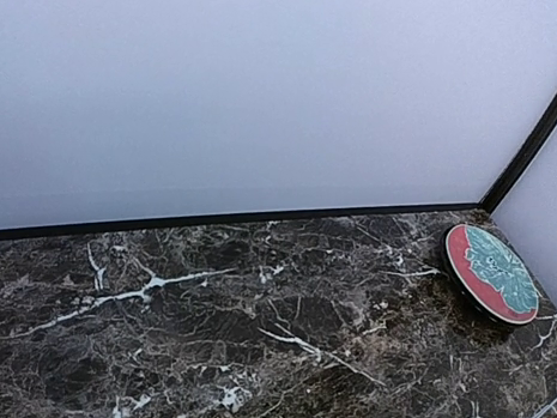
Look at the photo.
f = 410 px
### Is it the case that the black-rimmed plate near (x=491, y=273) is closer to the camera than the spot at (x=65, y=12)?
no

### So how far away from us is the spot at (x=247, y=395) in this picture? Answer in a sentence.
Its depth is about 39.3 cm.

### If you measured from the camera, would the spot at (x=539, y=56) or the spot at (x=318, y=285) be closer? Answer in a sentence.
That's the spot at (x=318, y=285).

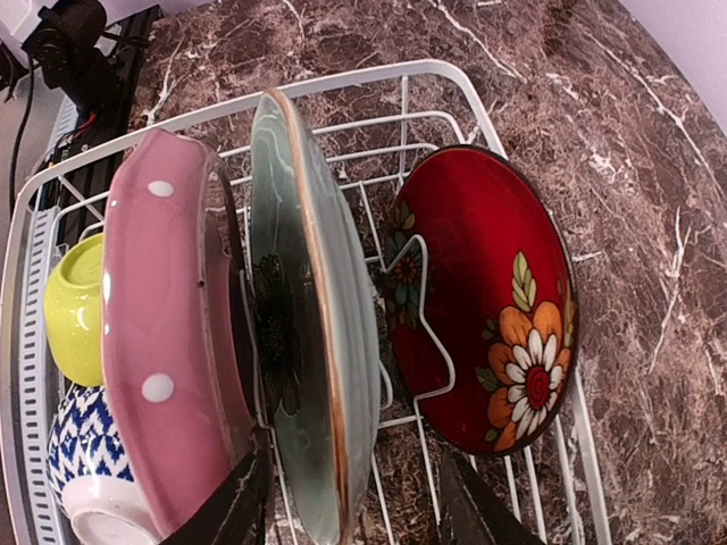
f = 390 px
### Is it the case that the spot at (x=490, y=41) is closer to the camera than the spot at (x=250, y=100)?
no

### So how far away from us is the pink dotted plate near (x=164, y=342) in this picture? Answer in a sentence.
Its depth is about 8.4 cm.

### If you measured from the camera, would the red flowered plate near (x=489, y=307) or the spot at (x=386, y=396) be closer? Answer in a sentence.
That's the red flowered plate near (x=489, y=307).

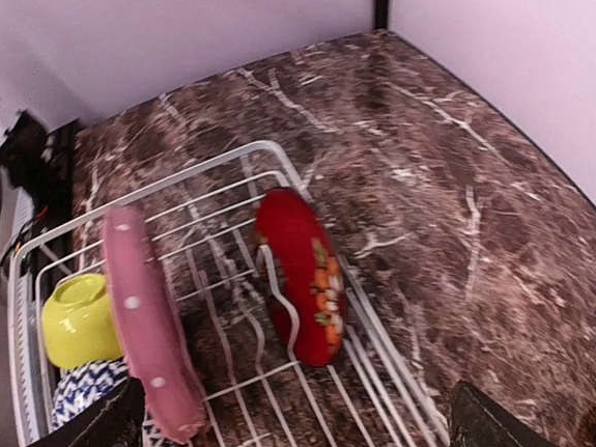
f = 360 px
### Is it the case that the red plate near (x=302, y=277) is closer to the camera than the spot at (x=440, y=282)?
yes

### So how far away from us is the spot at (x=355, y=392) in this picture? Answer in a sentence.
Its depth is about 30.9 cm.

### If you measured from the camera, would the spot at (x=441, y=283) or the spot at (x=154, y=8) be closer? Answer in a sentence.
That's the spot at (x=441, y=283).

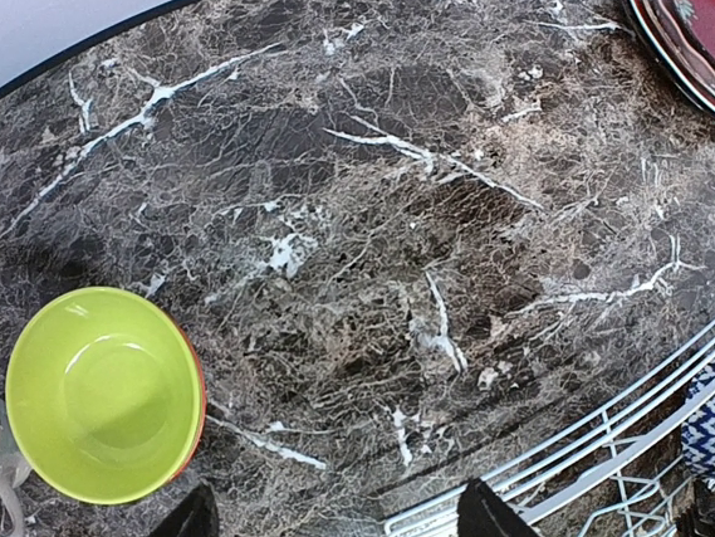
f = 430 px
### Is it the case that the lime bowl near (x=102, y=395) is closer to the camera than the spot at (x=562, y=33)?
yes

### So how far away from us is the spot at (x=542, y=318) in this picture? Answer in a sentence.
Its depth is about 29.0 cm.

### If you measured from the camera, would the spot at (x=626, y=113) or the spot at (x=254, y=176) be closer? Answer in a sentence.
That's the spot at (x=254, y=176).

